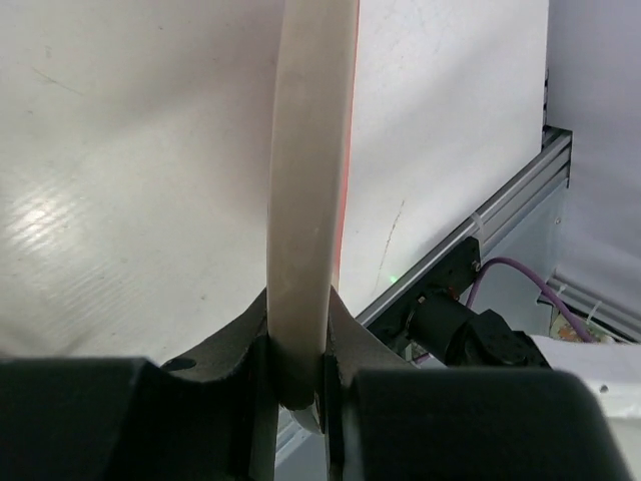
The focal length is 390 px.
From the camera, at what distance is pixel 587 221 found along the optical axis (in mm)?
552

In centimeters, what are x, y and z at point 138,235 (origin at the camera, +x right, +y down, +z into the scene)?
(-10.7, -0.4, 23.1)

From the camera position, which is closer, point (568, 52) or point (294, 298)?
point (294, 298)

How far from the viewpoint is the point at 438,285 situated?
1.420ft

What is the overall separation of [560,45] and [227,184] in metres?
0.41

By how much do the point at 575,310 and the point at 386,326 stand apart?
418 mm

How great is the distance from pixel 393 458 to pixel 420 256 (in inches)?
15.56

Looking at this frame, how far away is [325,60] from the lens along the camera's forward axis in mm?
77

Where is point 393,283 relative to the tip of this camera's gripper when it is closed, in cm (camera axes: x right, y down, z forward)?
(8.2, 2.3, 25.5)

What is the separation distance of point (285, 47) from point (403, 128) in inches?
10.13

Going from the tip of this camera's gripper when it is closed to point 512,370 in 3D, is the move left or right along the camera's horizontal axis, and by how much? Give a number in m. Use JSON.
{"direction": "right", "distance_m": 0.022}

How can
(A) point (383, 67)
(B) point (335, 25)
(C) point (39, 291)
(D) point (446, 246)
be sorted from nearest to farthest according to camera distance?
(B) point (335, 25) < (C) point (39, 291) < (A) point (383, 67) < (D) point (446, 246)

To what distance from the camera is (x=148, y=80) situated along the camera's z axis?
20.0 centimetres

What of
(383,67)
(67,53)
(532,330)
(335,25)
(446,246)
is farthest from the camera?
(532,330)

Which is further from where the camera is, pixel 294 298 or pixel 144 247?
pixel 144 247

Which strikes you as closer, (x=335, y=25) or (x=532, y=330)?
(x=335, y=25)

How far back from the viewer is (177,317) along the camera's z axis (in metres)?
0.27

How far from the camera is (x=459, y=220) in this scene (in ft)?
1.40

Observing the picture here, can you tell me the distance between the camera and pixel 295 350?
0.09 meters

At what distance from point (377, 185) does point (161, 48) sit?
190 mm

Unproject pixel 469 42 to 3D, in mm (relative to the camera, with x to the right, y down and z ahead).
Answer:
(124, -165, 320)

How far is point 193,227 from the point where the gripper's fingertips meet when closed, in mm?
127

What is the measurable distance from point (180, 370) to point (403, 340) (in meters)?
0.39

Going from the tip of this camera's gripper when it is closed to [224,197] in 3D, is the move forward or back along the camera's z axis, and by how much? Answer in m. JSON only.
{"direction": "forward", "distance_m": 0.104}

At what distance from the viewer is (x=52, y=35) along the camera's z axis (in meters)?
0.17

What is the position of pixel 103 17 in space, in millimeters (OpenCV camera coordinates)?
(-99, -104, 179)

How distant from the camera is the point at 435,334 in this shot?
38.9 centimetres
